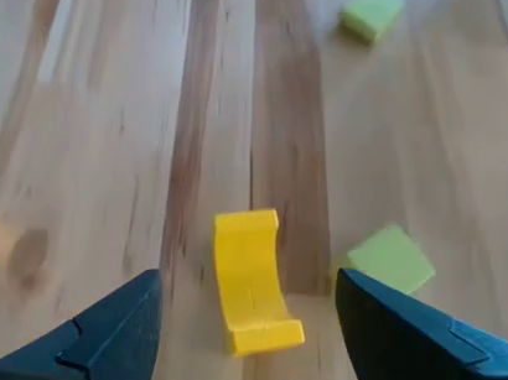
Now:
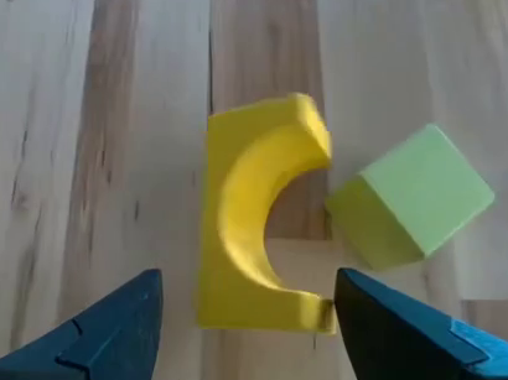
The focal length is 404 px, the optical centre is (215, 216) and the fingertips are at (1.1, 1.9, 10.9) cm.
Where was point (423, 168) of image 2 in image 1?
[386, 252]
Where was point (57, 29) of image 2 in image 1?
[150, 150]
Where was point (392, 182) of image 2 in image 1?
[367, 259]
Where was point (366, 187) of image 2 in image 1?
[350, 262]
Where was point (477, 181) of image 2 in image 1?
[423, 261]
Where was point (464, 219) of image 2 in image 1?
[415, 286]
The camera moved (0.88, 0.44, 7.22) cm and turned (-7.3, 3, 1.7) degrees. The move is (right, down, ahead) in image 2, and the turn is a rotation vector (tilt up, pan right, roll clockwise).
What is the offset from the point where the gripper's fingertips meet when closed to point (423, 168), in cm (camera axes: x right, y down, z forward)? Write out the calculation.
In image 1: (386, 252)
Lens distortion: small
Without the rotation = (386, 252) rotated by (7.3, -3, -1.7) degrees = (361, 196)
Shift in x = 361 - 423 = -62 px
Pixels from centre = 361 - 215 = 146 px
Depth = (focal length * move right - pixels from centre * move ahead) / shift = (404 * 0.88 - 146 * 7.22) / (-62) = (355.52 - 1054.12) / (-62) = -698.6 / (-62) = 11.3 cm
Right of the camera = (x - centre x) * depth / focal length = (423 - 215) * 11.3 / 404 = 5.8 cm
Down from the camera = (y - centre y) * depth / focal length = (168 - 216) * 11.3 / 404 = -1.3 cm
From the fingertips = (right, down, depth) - fingertips = (5.8, -1.3, 11.3) - (1.1, 1.9, 10.9) = (4.7, -3.2, 0.4) cm
Is that point where the fingertips would close? no
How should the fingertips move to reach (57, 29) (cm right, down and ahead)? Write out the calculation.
In image 1: (150, 150)
Lens distortion: small
Without the rotation = (150, 150) rotated by (7.3, -3, -1.7) degrees = (123, 97)
Shift in y = 97 - 29 = 68 px
Pixels from centre = 97 - 216 = -119 px
Depth = (focal length * move down - pixels from centre * move ahead) / shift = (404 * 0.44 - (-119) * 7.22) / 68 = (177.76 - (-859.18)) / 68 = 1036.94 / 68 = 15.2 cm
Right of the camera: about -6.1 cm
Down from the camera: about -7.2 cm
From the fingertips = (right, down, depth) - fingertips = (-6.1, -7.2, 15.2) - (1.1, 1.9, 10.9) = (-7.2, -9.1, 4.3) cm
Is that point where the fingertips would close? no
